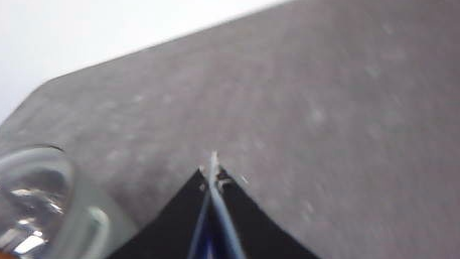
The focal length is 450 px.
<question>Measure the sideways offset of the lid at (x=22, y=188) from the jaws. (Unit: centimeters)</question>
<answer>Estimate: 19.5 centimeters left.</answer>
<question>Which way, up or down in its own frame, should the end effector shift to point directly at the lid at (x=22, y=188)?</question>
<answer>Shift down.</answer>
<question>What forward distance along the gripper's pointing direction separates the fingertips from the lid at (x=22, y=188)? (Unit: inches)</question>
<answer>Around 11.4 inches forward.</answer>
